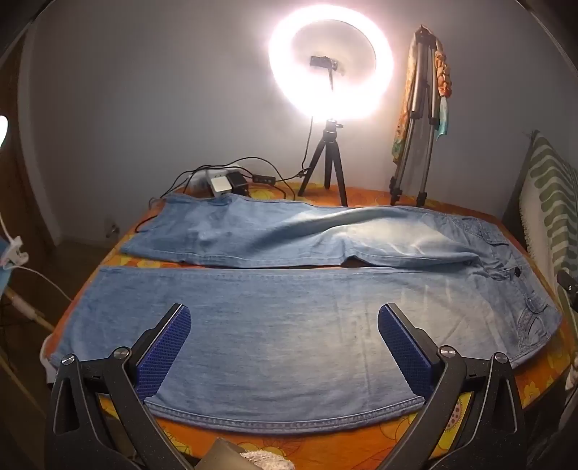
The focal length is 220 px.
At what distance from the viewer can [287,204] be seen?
484mm

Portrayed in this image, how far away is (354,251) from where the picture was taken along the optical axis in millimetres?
346

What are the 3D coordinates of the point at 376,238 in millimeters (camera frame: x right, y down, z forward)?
(168, -4, 382)

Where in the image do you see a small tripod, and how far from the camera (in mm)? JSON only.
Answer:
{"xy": [331, 69], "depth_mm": 365}

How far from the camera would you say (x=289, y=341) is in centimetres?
23.5

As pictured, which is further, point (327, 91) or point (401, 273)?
point (327, 91)

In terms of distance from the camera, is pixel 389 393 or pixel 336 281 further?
pixel 336 281

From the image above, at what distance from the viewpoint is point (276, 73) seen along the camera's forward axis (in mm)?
358

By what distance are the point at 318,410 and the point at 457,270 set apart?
34.0 centimetres

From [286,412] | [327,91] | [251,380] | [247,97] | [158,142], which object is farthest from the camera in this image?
[158,142]

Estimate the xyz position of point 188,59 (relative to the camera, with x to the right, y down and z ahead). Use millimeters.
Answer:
(-262, -487, 410)

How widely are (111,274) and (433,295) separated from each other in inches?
21.49

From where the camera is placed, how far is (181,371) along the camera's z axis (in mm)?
194

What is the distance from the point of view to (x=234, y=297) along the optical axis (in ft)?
0.945

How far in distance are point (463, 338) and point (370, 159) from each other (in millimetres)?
489

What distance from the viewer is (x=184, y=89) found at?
0.463 m

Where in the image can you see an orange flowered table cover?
(325, 445)

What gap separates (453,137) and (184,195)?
0.781 metres

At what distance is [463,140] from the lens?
45.8 cm
